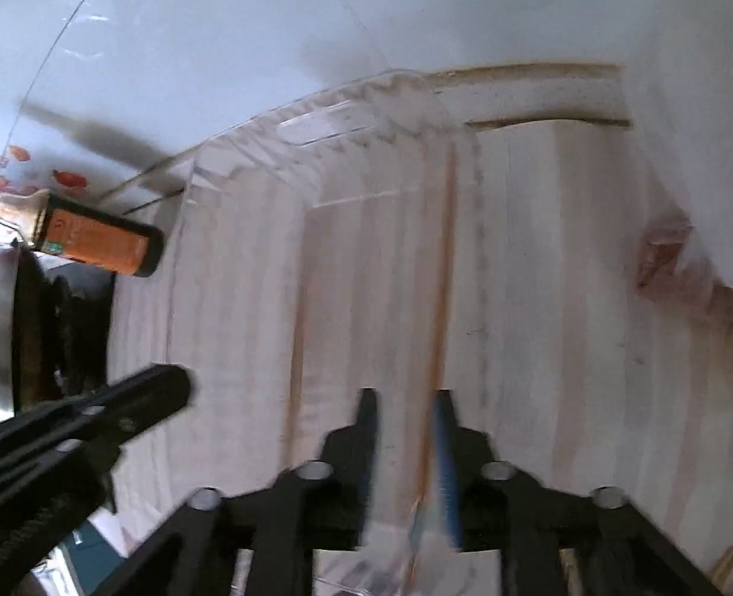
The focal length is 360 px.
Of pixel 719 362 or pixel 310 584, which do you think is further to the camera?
pixel 719 362

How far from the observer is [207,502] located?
0.218ft

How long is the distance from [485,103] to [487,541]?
0.765 ft

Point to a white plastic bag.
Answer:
(703, 113)

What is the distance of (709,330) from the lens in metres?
0.138

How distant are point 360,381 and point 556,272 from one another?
0.458ft

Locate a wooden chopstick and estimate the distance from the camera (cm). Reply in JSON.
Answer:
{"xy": [443, 273], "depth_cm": 21.7}

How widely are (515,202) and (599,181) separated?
0.057 m

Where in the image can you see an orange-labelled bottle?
[94,243]

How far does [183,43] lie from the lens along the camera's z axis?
0.531 ft

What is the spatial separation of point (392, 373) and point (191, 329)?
0.680 ft

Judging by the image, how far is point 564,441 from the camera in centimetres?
17.1

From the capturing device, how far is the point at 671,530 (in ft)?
0.412

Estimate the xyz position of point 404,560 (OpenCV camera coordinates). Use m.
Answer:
(0.020, 0.178, 0.199)

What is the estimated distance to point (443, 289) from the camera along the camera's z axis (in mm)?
216

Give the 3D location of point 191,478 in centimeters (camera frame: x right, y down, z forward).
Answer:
(-17.8, 17.4, 29.7)

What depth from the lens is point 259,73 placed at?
0.201m

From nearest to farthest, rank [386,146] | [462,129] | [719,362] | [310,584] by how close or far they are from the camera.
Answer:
[310,584]
[719,362]
[462,129]
[386,146]

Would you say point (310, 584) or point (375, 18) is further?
point (375, 18)

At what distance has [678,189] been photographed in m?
0.107
